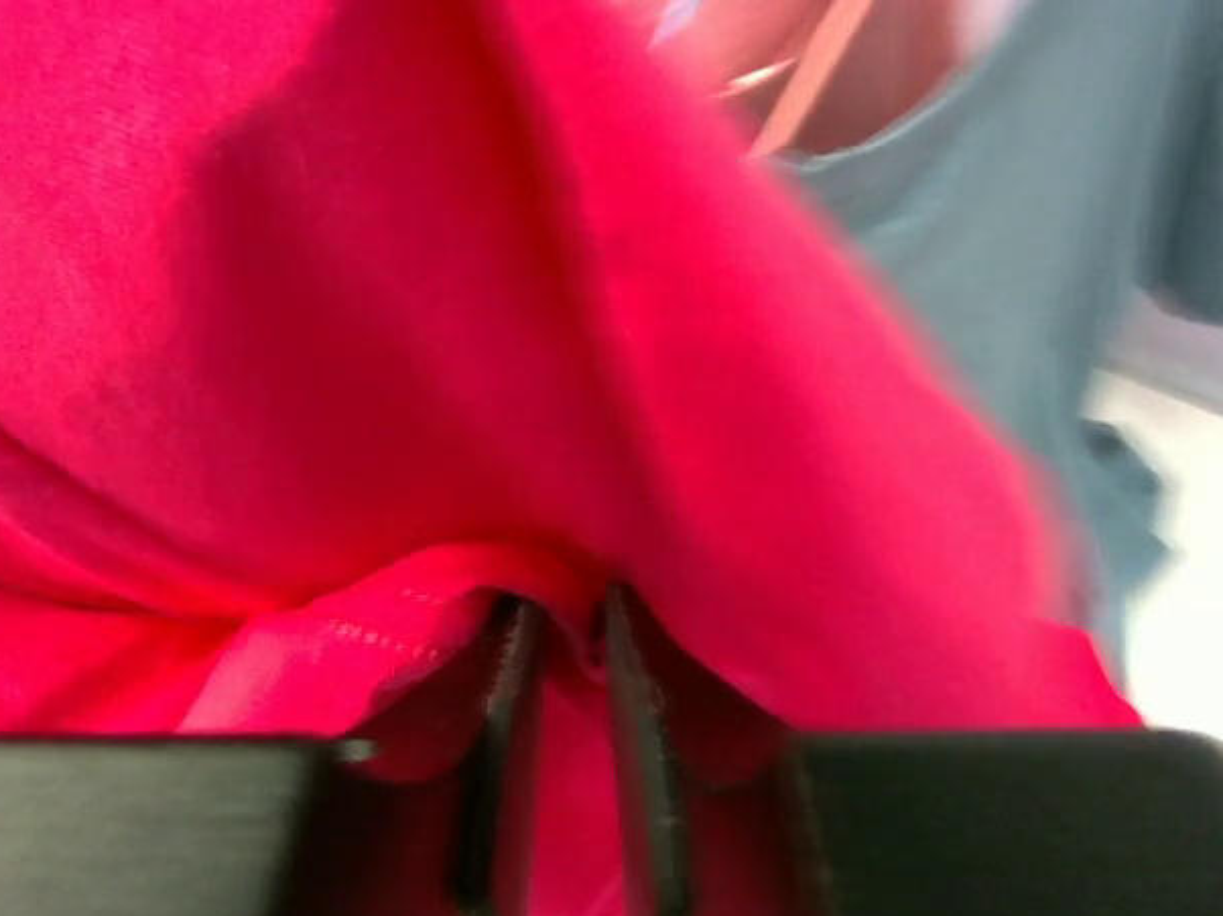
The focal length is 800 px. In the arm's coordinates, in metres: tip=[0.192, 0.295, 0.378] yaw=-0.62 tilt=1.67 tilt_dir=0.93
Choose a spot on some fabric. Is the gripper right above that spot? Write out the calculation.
Fabric: pixel (350, 319)
Going straight down, the gripper lands at: (571, 599)
Gap right in the image: about -0.018 m
Gap up in the image: about 0.004 m
Image right, in the arm's axes = (cos(yaw), sin(yaw)) = (cos(-0.62), sin(-0.62)) = (0.814, -0.581)
Image up, in the arm's axes = (-sin(yaw), cos(yaw)) = (0.581, 0.814)
Move = gap right * image right + gap up * image up = -0.018 * (0.814, -0.581) + 0.004 * (0.581, 0.814) = (-0.012, 0.014) m
New position = tip + move = (0.192, 0.295) + (-0.012, 0.014) = (0.180, 0.309) m
Distance to move = sqrt((-0.012)^2 + 0.014^2) = 0.018 m
Lined up (within 0.02 m)? 0.018 < 0.02, so yes
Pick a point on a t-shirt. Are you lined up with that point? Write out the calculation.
T-shirt: pixel (1053, 183)
Going straight down, the gripper lands at: (571, 599)
Gap right in the image: about 0.210 m
Gap up in the image: about 0.265 m
Image right, in the arm's axes = (cos(yaw), sin(yaw)) = (cos(-0.62), sin(-0.62)) = (0.814, -0.581)
Image up, in the arm's axes = (-sin(yaw), cos(yaw)) = (0.581, 0.814)
Move = gap right * image right + gap up * image up = 0.210 * (0.814, -0.581) + 0.265 * (0.581, 0.814) = (0.325, 0.094) m
New position = tip + move = (0.192, 0.295) + (0.325, 0.094) = (0.517, 0.389) m
Distance to move = sqrt(0.325^2 + 0.094^2) = 0.338 m
Lined up (within 0.02 m)? 0.338 >= 0.02, so no
